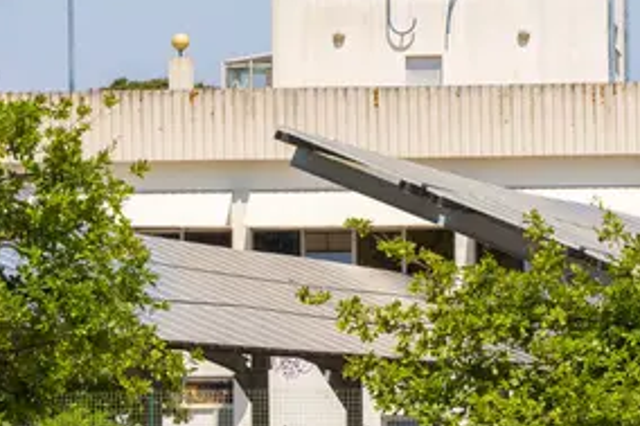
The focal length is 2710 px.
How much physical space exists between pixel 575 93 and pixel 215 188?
818cm

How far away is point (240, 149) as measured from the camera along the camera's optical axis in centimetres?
5953

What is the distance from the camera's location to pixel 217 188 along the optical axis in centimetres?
5974

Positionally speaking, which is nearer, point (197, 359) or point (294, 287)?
point (197, 359)

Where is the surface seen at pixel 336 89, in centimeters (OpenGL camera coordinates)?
(37, 271, -5936)

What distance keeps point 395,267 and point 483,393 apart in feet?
112

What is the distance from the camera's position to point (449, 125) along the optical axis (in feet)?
195

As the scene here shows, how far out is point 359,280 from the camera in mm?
42663

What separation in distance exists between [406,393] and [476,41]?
40.2 m

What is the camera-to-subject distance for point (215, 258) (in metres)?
39.9

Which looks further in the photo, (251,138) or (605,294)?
(251,138)

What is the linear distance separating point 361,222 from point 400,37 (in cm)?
4045

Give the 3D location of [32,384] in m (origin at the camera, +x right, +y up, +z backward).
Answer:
(-2.74, -1.63, -25.97)

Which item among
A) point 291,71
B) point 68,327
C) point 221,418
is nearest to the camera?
point 68,327

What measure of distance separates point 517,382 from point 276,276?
13.8 m

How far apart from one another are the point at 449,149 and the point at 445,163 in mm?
325

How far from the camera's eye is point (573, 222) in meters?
37.1

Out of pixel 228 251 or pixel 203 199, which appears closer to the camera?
pixel 228 251

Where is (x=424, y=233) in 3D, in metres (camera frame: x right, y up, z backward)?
(2.23, -0.43, -57.78)

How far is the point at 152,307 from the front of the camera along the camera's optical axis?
2776 cm

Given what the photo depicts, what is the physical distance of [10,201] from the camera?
26174 millimetres

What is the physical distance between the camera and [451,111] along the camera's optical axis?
5942 cm

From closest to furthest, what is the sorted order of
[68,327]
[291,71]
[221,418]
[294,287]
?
[68,327], [294,287], [221,418], [291,71]
